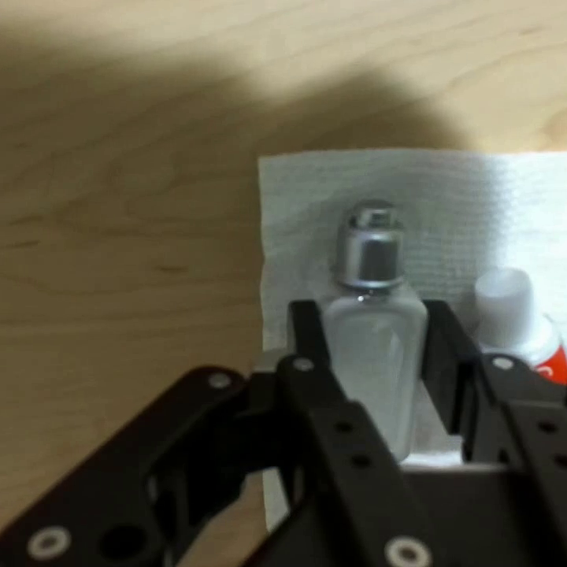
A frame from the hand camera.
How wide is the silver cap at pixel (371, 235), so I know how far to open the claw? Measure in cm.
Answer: 1.8 cm wide.
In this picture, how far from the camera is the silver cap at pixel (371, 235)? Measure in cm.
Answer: Roughly 15.7 cm from the viewpoint.
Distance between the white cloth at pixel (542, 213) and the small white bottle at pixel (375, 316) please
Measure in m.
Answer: ~0.063 m
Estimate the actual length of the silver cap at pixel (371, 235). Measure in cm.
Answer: That's around 2.6 cm.
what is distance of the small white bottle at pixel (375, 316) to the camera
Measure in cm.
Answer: It's roughly 15.7 cm from the lens.
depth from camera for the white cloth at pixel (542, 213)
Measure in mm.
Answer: Approximately 172 mm.
